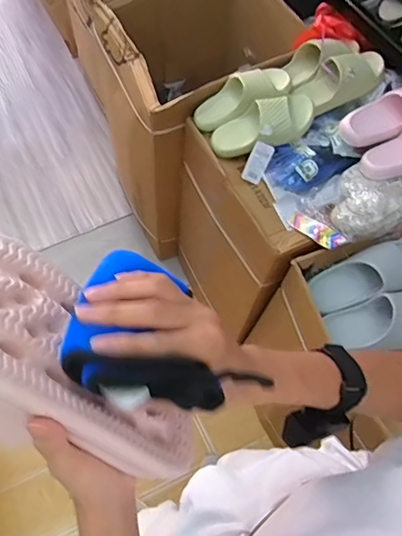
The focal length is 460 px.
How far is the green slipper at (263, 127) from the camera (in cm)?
105.8
